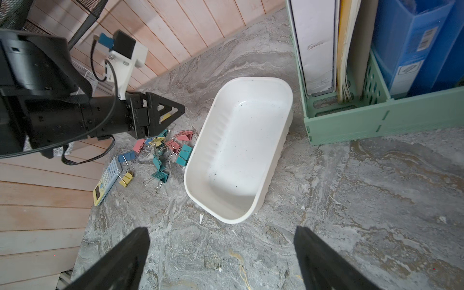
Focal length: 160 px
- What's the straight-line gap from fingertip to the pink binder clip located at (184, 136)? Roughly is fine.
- 39 centimetres
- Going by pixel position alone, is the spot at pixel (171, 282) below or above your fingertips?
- below
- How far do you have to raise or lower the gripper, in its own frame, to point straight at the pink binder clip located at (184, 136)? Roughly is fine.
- 10 centimetres down
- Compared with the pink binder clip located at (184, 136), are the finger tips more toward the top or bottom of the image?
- bottom
